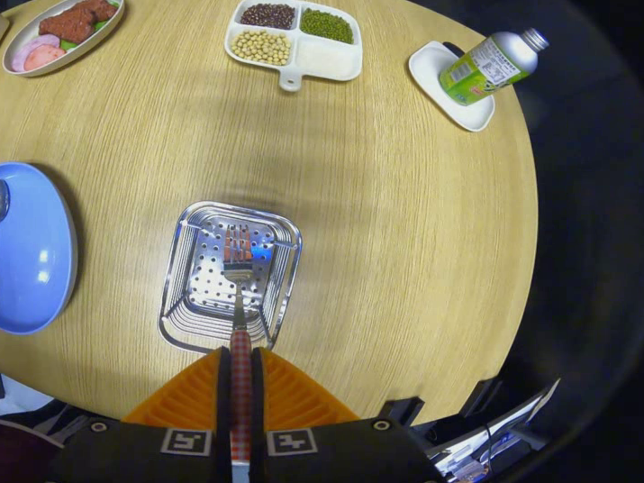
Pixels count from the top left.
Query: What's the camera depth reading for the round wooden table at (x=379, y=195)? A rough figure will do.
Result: 287 mm
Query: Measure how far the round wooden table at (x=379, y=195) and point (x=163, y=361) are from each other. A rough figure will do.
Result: 284 mm
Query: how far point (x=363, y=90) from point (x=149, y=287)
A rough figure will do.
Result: 322 mm
